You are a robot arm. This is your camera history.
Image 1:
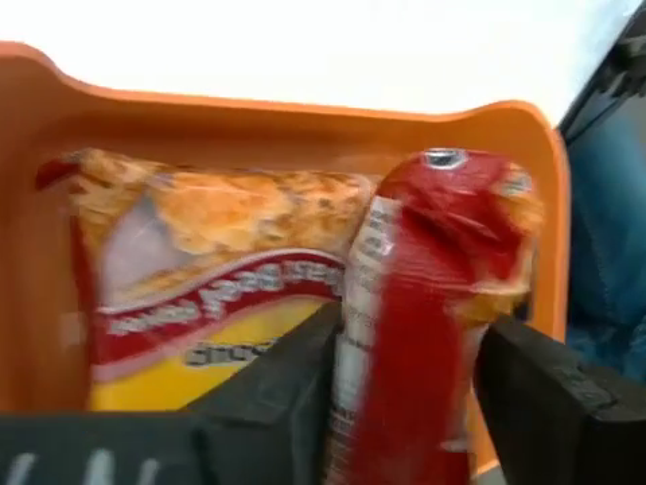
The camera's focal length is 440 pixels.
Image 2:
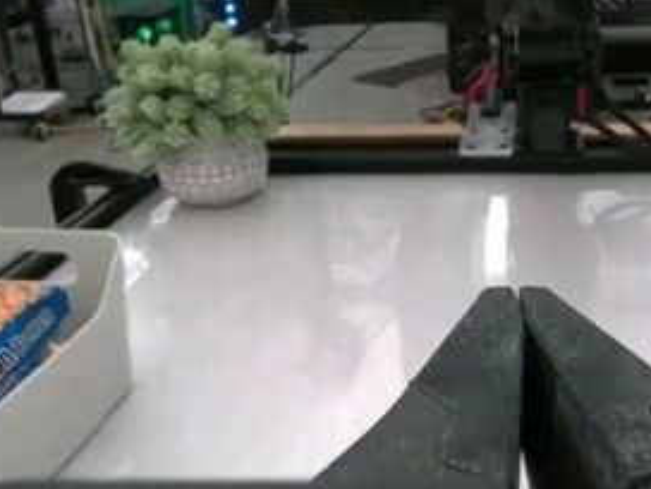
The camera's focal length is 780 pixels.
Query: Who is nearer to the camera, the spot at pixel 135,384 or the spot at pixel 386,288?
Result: The spot at pixel 135,384.
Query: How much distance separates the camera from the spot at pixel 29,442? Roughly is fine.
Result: 36 centimetres.
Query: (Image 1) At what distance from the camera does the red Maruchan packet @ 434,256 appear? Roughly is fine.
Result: 8 centimetres.
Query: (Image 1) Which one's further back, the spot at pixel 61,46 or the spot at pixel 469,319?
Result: The spot at pixel 61,46.
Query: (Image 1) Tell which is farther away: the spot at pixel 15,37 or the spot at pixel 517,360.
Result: The spot at pixel 15,37.
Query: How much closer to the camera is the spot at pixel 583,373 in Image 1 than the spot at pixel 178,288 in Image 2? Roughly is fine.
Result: 49 centimetres.
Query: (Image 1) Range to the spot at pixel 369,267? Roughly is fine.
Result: 8 centimetres.
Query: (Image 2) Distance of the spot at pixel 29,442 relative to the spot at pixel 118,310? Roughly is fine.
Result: 8 centimetres.
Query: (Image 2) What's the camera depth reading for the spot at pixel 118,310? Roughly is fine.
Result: 42 centimetres.
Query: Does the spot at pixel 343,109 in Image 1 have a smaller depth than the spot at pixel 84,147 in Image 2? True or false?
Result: True.
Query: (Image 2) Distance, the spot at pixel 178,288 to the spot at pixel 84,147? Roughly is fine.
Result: 355 centimetres.
